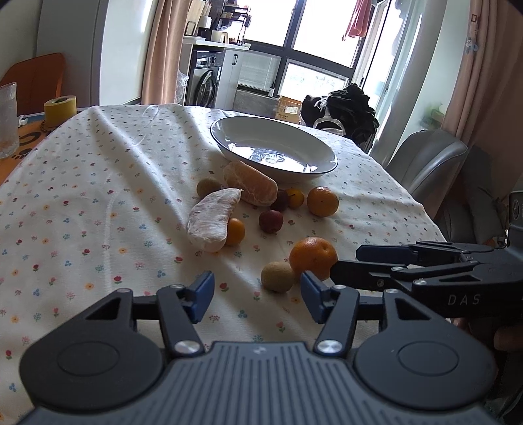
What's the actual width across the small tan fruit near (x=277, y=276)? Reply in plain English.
From the image, the width of the small tan fruit near (x=277, y=276) is estimated at 2.9 cm.
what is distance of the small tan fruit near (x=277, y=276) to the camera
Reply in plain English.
The estimated depth of the small tan fruit near (x=277, y=276) from the camera is 19.3 cm.
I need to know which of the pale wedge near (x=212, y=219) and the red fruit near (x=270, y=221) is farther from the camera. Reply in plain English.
Between the red fruit near (x=270, y=221) and the pale wedge near (x=212, y=219), the one that lies farther from the camera is the red fruit.
